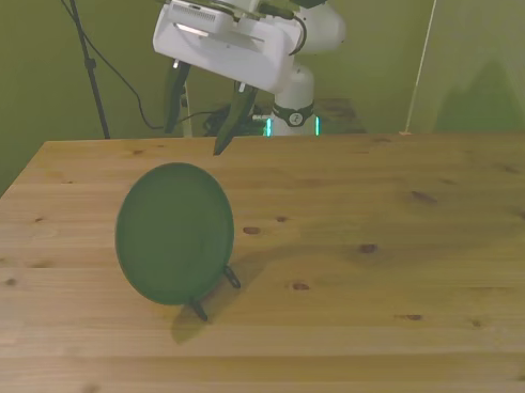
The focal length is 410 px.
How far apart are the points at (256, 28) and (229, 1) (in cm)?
4.4
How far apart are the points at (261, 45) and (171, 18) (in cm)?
14.2
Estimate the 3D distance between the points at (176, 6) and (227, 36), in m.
0.088
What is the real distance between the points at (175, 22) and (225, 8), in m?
0.085
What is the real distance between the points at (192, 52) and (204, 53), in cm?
1.9
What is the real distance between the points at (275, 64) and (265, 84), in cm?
2.6
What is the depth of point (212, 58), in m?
0.526
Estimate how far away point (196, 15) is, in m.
0.536
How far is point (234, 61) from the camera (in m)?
0.510
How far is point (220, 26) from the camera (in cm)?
52.2
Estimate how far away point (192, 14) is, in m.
0.539
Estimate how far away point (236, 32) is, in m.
0.511
